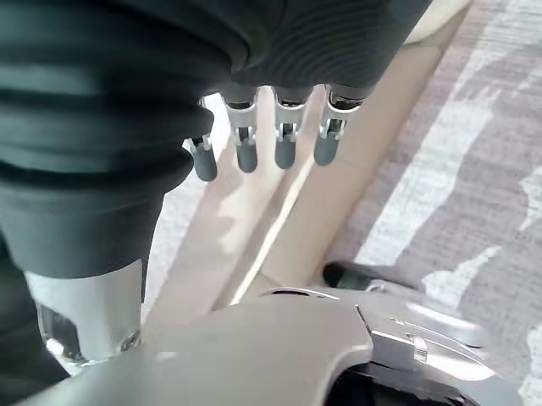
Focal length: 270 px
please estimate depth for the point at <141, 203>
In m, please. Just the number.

0.061

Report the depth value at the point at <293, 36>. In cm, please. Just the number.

6.7

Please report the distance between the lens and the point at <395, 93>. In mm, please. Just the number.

396

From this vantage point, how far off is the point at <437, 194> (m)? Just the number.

0.584

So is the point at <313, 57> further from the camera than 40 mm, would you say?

yes

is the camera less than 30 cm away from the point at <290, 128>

yes

